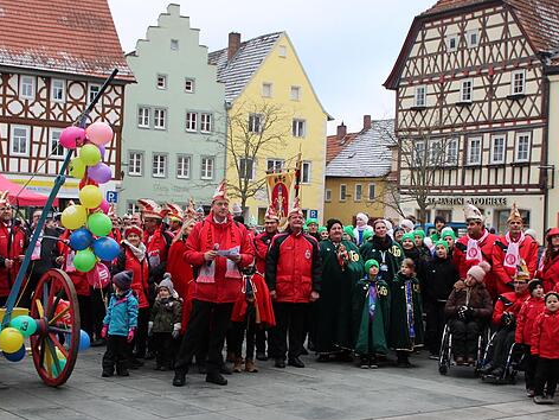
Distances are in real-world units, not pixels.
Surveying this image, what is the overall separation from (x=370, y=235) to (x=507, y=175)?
89.9 ft

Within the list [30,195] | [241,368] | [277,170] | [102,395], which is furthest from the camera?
[277,170]

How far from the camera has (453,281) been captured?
12.9m

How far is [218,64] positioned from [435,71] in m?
17.5

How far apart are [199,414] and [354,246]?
14.8 ft

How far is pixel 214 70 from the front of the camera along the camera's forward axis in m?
49.1

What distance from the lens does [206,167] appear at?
160 ft

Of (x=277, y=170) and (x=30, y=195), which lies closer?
(x=30, y=195)

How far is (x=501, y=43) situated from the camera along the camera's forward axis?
3946cm

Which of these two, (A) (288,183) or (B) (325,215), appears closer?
(A) (288,183)

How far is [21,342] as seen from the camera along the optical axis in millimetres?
9163

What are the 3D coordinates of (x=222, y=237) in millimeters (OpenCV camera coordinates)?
(-605, 293, 10257)

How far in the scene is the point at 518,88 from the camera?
128 feet

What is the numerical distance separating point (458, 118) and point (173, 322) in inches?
1259

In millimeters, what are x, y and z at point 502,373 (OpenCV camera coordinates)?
(2555, 1863, 11074)

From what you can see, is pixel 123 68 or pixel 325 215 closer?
pixel 123 68

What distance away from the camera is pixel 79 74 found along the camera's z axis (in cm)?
4137

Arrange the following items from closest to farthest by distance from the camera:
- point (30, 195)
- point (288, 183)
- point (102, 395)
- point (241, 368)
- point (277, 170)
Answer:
1. point (102, 395)
2. point (241, 368)
3. point (288, 183)
4. point (30, 195)
5. point (277, 170)

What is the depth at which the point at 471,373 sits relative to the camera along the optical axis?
11.8m

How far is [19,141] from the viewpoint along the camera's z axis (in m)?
40.4

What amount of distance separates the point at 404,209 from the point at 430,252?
107 feet

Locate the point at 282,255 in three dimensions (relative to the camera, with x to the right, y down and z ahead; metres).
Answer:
(0.04, 0.55, 11.81)

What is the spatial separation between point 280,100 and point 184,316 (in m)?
41.5
